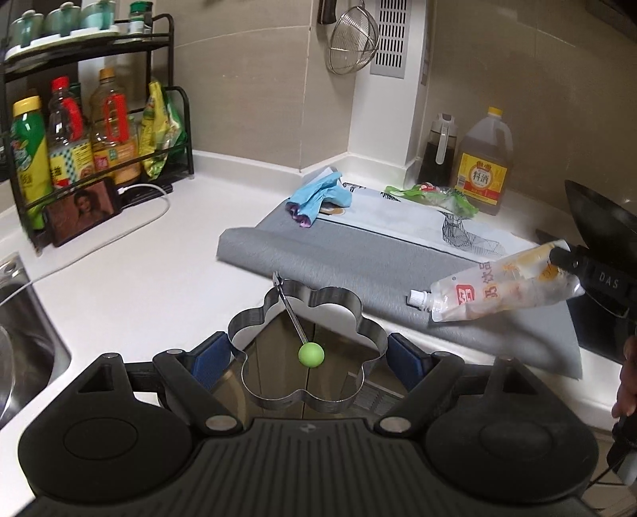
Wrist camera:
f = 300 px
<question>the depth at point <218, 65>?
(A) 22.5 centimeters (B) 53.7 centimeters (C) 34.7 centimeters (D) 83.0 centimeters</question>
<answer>B</answer>
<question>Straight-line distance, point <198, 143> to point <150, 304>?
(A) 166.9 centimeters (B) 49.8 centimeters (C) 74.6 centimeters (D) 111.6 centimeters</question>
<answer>B</answer>
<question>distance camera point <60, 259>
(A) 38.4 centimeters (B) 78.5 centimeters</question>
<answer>A</answer>
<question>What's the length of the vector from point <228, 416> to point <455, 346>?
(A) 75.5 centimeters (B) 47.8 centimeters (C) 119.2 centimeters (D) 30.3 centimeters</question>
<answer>D</answer>
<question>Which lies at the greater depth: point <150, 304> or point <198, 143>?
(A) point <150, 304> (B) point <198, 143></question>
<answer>B</answer>
